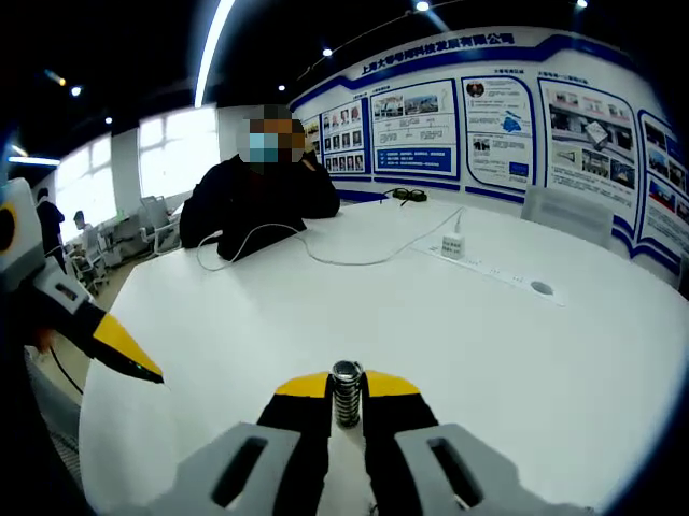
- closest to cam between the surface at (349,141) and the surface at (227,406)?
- The surface at (227,406).
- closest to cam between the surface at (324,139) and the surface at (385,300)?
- The surface at (385,300).
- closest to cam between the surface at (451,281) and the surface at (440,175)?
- The surface at (451,281).
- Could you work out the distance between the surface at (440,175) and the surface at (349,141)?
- About 1536 mm.
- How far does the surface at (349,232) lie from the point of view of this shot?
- About 523 mm.
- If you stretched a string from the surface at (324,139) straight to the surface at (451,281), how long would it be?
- About 3725 mm.
